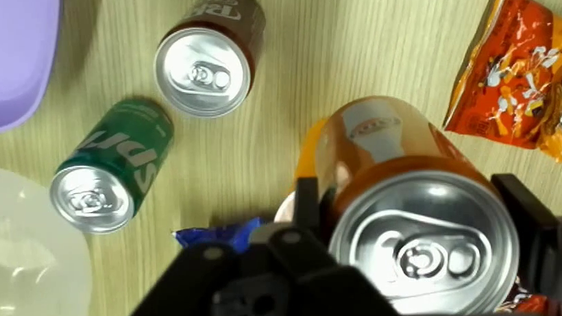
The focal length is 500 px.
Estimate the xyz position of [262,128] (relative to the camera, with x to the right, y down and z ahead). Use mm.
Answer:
(-15, -24, 417)

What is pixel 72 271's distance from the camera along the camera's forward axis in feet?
1.43

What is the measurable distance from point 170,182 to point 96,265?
12.5 centimetres

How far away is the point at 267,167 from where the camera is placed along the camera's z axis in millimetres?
435

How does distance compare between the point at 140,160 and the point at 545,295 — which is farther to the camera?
the point at 140,160

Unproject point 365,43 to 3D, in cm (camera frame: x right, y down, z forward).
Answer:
(6.4, -8.7, 37.6)

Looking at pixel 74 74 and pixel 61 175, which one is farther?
pixel 74 74

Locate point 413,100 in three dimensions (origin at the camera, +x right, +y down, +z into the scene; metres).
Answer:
(0.106, -0.046, 0.394)

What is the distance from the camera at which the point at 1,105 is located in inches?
15.92

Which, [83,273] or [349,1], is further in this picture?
[83,273]

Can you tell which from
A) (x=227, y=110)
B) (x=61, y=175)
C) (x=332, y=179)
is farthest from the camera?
(x=61, y=175)

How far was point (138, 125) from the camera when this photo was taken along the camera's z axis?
0.37m

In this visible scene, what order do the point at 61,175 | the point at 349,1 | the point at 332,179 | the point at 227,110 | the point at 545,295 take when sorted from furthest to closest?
the point at 349,1
the point at 61,175
the point at 227,110
the point at 332,179
the point at 545,295

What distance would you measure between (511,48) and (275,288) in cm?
29.5

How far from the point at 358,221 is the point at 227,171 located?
1.028 ft

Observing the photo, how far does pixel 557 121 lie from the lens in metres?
0.34

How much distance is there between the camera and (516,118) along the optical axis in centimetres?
35.7

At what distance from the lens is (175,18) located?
0.38m

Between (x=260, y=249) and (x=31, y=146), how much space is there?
0.38 metres

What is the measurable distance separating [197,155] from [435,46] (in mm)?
213

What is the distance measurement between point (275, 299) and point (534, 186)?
376 mm

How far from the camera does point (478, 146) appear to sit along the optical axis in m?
0.41

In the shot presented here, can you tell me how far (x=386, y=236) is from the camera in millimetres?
133
